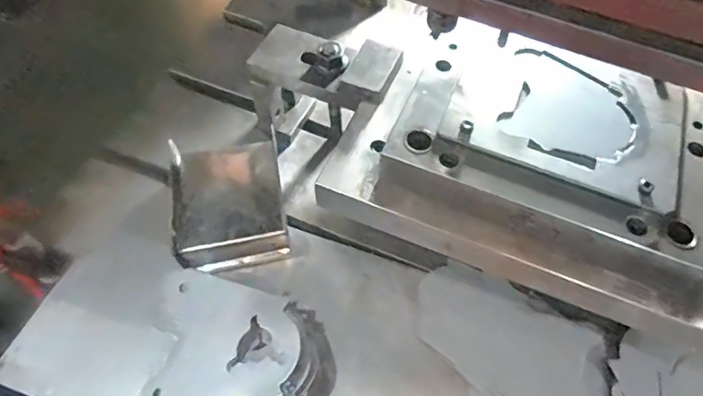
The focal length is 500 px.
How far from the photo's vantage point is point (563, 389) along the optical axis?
0.552 m

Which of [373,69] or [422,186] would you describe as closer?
[422,186]

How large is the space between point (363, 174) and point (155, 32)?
1.836ft

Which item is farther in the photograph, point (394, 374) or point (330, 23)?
point (330, 23)

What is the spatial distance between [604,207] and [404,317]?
0.262 meters

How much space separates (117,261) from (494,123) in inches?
18.06

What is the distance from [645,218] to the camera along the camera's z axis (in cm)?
44.5

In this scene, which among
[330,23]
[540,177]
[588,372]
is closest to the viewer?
[540,177]

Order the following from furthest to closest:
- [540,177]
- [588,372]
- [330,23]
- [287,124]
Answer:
[330,23] > [287,124] > [588,372] > [540,177]

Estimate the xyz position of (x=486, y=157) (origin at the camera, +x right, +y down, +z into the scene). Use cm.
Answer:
(13.3, -4.0, 48.3)

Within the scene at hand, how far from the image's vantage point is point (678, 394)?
0.529 metres

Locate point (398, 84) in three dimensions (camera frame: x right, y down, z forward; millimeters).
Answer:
(57, -137, 595)

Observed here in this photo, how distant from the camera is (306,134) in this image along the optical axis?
0.727 metres

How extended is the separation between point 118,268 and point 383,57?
0.399 m

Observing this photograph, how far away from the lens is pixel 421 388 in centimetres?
55.6

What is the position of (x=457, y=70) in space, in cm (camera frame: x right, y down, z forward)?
(11.9, -14.2, 54.2)

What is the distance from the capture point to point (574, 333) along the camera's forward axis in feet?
1.878

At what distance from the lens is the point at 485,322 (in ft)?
1.925

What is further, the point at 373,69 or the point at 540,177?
the point at 373,69

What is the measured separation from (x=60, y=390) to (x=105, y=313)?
84 mm

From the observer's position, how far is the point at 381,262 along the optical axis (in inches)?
25.30

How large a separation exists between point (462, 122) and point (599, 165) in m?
0.141

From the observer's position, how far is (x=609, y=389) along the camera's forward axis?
54.5 centimetres
